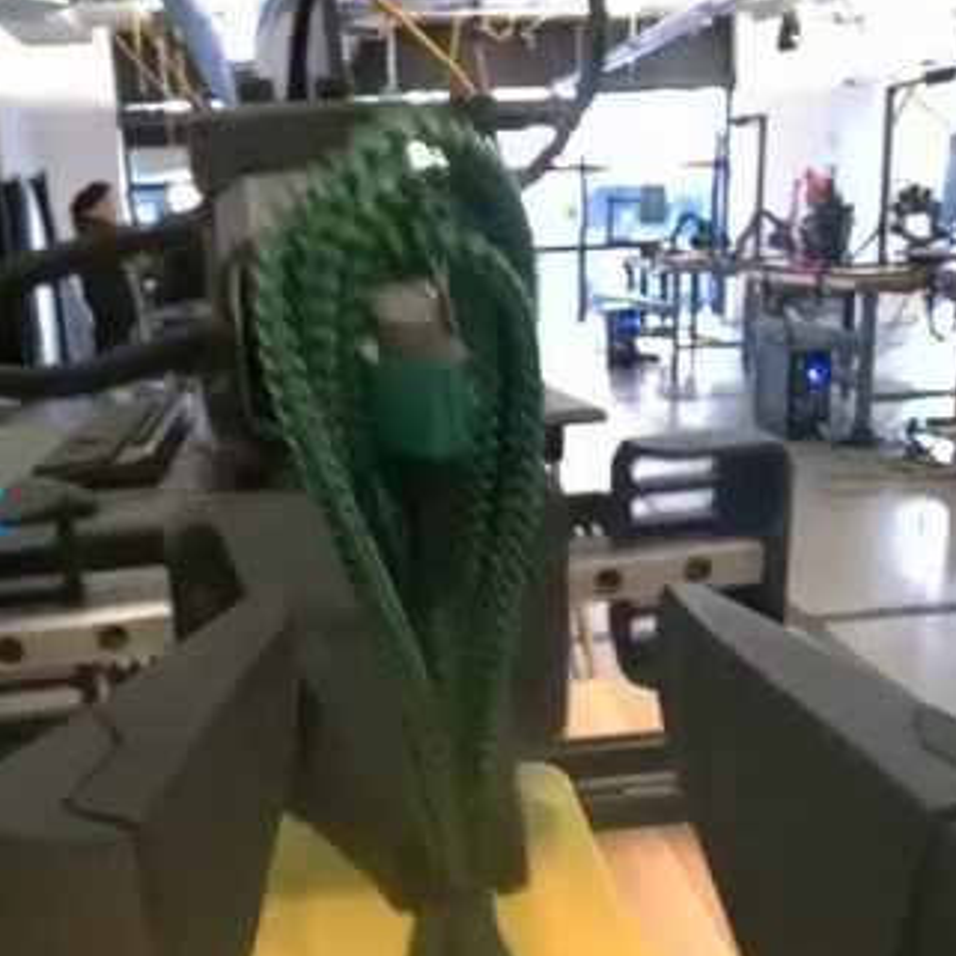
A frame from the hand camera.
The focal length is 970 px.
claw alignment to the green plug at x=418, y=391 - 0.01 m left / 0.03 m up.
